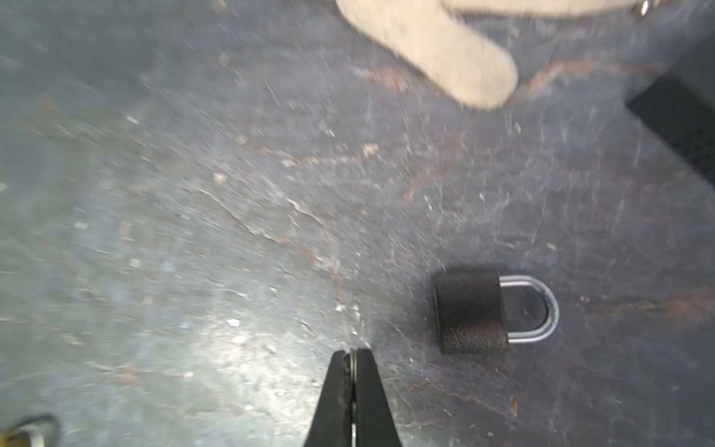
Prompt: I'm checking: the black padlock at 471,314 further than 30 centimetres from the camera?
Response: no

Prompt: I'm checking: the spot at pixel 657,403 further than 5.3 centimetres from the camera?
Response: yes

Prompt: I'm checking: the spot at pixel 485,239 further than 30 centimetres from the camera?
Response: no

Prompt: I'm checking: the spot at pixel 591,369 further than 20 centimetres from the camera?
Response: no

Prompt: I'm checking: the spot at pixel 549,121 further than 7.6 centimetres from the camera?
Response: yes

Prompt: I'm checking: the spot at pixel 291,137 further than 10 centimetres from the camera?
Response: yes

